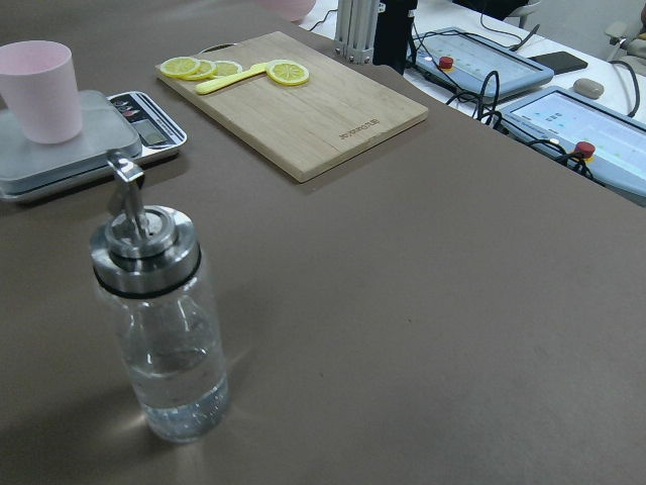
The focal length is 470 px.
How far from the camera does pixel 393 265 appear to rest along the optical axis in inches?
18.04

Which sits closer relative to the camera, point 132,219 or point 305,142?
point 132,219

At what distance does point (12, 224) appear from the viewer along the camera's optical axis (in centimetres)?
45.9

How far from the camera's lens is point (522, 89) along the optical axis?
0.933 m

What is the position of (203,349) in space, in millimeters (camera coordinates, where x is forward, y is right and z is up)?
(273, -71, -63)

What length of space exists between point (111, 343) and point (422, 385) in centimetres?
25.0

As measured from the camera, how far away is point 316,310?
0.412m

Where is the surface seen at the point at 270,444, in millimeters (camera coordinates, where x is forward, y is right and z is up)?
(328, -38, -142)

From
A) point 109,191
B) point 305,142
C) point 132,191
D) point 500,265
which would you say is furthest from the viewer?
point 305,142

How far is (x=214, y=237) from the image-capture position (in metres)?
0.467

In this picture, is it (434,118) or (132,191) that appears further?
(434,118)

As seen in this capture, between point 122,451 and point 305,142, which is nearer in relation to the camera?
point 122,451

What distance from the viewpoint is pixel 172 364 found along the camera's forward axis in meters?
0.263

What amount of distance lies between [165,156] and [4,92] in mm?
161

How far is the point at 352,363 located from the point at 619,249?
1.079ft

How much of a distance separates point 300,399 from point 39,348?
0.209 metres

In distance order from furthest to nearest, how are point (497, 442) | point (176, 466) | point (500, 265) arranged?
point (500, 265), point (497, 442), point (176, 466)

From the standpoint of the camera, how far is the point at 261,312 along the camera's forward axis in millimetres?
407

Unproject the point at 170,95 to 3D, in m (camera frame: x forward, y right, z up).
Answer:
(0.660, -0.218, 0.206)

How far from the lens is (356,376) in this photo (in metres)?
0.369

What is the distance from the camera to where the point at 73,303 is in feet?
1.307

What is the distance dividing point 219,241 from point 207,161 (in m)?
0.138

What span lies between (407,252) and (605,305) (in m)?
0.191
